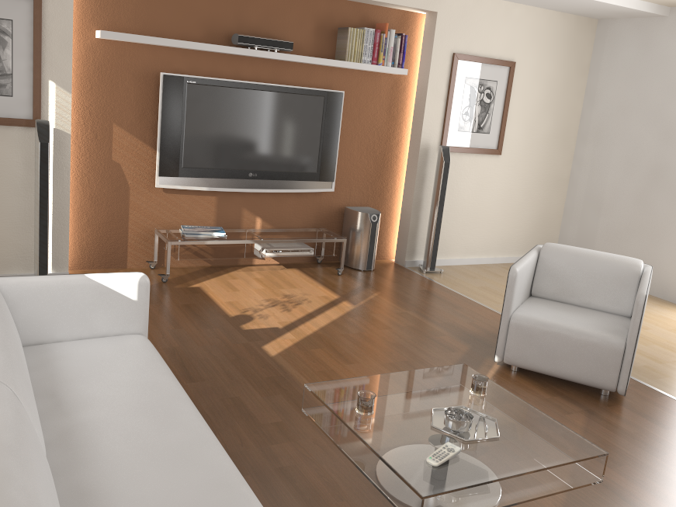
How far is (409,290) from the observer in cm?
575

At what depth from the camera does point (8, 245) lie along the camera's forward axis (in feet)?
15.8

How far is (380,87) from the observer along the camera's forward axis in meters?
6.20

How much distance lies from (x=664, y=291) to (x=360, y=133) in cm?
314

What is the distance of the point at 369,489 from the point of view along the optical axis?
2833mm

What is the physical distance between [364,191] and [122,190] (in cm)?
220

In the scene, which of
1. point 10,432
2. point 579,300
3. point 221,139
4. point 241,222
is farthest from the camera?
point 241,222

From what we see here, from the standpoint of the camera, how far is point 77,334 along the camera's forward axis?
3.07 meters

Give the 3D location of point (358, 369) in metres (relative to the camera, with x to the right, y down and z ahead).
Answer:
(0.12, 0.67, 4.03)

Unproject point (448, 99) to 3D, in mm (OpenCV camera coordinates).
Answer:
(1010, -1399, 6254)

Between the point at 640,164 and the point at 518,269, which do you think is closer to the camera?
the point at 518,269

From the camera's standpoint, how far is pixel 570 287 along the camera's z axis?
4.49m

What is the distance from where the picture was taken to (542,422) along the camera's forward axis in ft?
9.58

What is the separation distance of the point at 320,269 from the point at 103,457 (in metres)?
4.02

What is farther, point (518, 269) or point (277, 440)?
point (518, 269)

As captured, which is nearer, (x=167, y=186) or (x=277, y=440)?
(x=277, y=440)

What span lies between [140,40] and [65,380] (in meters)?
3.06

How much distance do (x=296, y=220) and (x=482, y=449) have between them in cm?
376

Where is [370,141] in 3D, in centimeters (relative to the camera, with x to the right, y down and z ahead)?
(30, -102, 629)

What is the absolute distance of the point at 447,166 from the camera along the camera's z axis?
618 cm

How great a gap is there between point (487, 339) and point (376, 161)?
226 cm

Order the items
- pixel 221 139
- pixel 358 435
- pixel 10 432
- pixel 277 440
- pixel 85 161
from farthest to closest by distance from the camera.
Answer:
1. pixel 221 139
2. pixel 85 161
3. pixel 277 440
4. pixel 358 435
5. pixel 10 432

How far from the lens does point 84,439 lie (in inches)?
89.5
